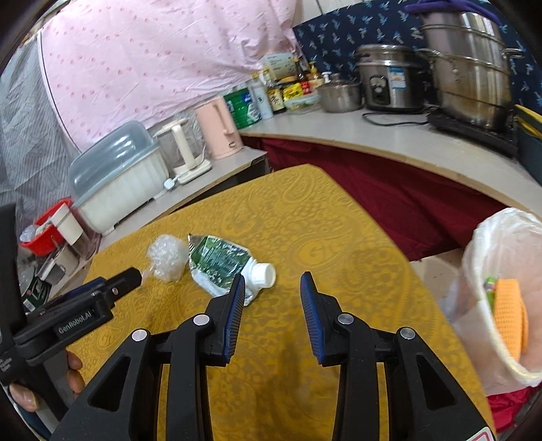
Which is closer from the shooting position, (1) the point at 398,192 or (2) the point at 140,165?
(1) the point at 398,192

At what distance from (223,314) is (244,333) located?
0.138 m

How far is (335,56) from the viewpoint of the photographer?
793 millimetres

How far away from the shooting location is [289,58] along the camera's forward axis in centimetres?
91.3

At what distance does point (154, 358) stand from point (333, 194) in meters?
0.339

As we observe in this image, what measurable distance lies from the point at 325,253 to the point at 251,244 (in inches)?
4.32

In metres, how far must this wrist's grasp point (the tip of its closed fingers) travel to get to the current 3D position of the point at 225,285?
0.125

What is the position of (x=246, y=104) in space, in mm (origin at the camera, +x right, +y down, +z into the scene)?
(-115, -552, 818)

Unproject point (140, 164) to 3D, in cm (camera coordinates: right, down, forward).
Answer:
(-44.2, -21.1, 57.8)

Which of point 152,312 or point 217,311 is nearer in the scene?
point 217,311

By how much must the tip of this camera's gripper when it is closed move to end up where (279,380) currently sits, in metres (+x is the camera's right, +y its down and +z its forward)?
(0.005, 0.101, 0.025)

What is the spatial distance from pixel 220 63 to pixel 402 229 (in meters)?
1.033

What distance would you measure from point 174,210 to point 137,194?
17.6 centimetres

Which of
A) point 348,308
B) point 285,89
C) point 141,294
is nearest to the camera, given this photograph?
point 348,308

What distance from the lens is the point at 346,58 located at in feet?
2.502

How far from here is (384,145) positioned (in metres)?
0.383

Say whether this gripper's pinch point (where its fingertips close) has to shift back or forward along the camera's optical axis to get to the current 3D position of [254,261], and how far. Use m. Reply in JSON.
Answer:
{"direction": "forward", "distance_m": 0.104}

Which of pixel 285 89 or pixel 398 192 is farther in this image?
pixel 285 89

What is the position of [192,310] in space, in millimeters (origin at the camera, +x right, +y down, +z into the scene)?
(-103, 106, 243)

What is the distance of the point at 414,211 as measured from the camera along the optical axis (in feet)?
1.604

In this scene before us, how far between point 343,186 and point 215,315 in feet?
2.143

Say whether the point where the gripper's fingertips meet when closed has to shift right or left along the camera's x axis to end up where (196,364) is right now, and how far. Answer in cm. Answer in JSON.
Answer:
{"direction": "left", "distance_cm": 2.6}

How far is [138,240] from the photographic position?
1.438 ft

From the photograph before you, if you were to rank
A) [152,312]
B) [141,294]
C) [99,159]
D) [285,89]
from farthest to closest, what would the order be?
[285,89] → [99,159] → [141,294] → [152,312]

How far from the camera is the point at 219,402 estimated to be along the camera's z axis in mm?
146

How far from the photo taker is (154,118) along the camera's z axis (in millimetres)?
710

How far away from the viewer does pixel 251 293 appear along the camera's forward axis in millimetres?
227
